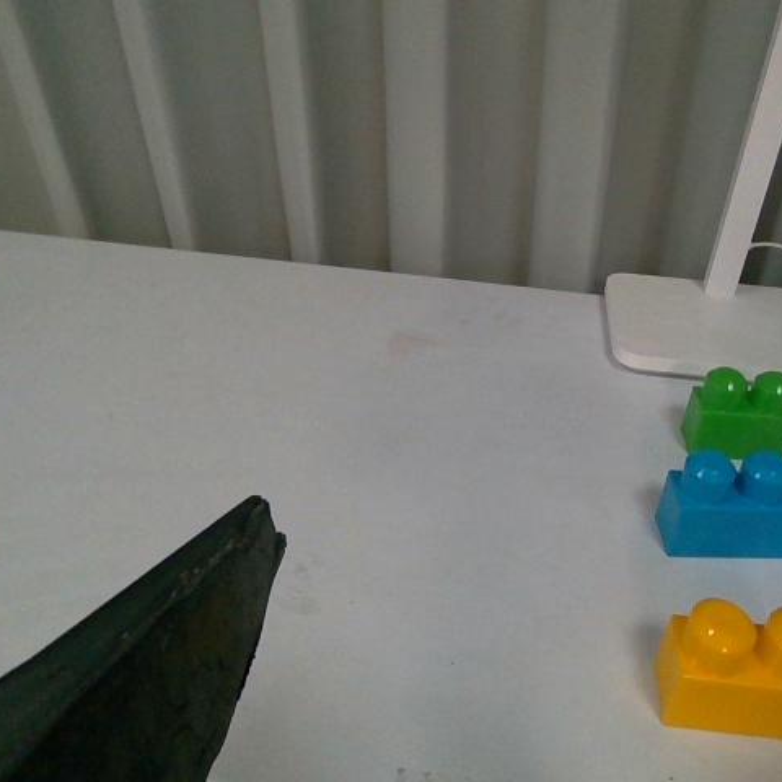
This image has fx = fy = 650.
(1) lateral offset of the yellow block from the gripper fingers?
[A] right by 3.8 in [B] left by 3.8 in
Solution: A
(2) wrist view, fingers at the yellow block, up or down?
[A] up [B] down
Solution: B
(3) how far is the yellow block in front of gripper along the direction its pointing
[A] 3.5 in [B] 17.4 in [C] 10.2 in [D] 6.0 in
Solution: A
